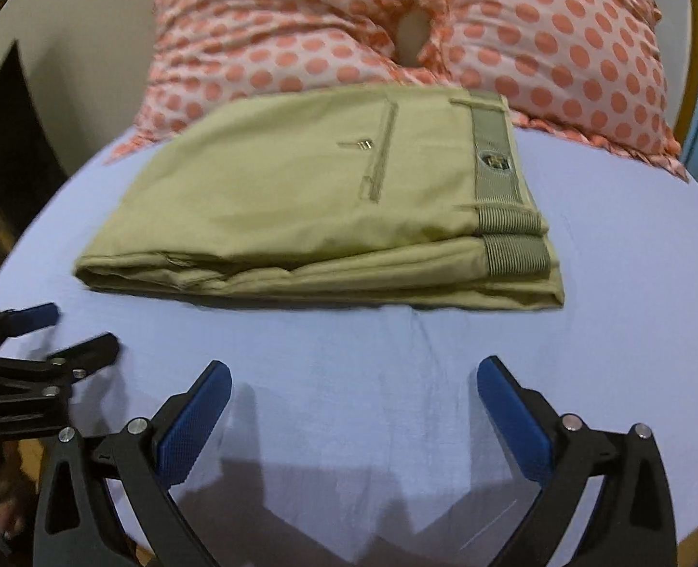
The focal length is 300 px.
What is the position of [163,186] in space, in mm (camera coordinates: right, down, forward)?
(-154, -79, 202)

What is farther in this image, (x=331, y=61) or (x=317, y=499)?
(x=331, y=61)

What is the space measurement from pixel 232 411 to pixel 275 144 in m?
0.191

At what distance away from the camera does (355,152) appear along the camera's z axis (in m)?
0.190

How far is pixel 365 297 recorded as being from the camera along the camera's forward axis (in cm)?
14.0

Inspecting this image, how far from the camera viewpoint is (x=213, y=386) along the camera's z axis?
0.095m

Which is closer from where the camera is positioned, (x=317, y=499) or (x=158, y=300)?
(x=317, y=499)

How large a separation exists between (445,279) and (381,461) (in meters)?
0.081

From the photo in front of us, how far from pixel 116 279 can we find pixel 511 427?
23.7cm

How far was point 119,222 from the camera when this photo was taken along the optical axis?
0.609 feet

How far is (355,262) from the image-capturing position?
13.2cm

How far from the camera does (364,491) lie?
9.1cm

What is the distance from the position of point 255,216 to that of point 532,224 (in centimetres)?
14.3

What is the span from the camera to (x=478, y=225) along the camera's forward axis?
12.5 centimetres

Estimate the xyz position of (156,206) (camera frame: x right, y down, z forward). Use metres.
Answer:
(-0.147, -0.058, 0.187)

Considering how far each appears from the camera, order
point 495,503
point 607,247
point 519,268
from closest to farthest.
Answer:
point 495,503 → point 519,268 → point 607,247

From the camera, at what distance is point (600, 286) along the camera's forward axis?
13.0cm

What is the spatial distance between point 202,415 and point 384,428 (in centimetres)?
6.7

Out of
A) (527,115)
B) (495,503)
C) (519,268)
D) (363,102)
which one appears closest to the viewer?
(495,503)

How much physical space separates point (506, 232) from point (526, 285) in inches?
1.06

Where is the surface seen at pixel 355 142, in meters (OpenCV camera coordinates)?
(0.005, -0.103, 0.199)

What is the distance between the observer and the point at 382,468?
0.315 ft

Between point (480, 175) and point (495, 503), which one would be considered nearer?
point (495, 503)
